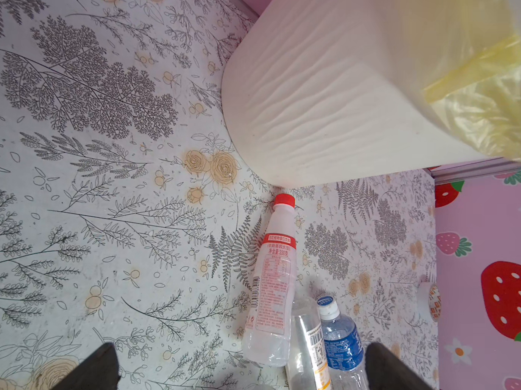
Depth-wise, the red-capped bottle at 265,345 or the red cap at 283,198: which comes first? red-capped bottle
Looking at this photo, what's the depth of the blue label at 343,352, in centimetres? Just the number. 36.4
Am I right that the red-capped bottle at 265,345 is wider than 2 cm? yes
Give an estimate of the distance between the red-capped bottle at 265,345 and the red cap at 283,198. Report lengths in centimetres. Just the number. 17.9
